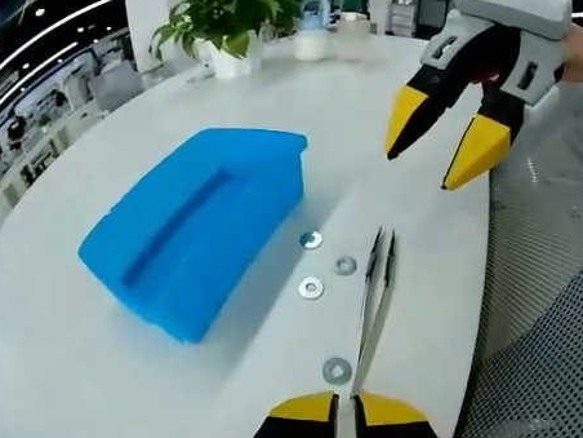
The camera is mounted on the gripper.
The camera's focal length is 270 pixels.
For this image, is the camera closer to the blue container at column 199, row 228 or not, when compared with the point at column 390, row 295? No.
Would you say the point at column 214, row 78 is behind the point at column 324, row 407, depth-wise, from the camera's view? Yes.
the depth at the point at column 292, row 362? Approximately 138 mm.
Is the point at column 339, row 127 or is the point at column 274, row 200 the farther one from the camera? The point at column 339, row 127.
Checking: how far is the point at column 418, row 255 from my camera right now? Approximately 175 mm.
